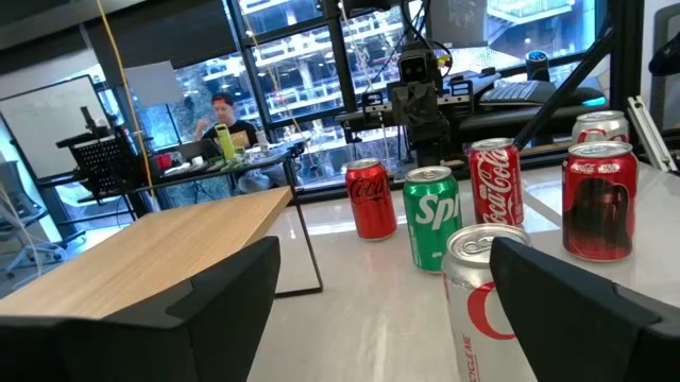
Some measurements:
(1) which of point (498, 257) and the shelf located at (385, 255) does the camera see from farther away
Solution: The shelf located at (385, 255) is the farther one.
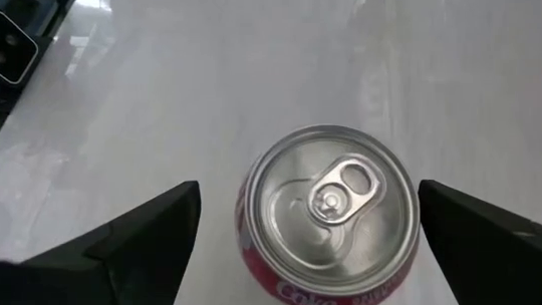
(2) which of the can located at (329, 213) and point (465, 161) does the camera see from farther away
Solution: Point (465, 161) is the farther one.
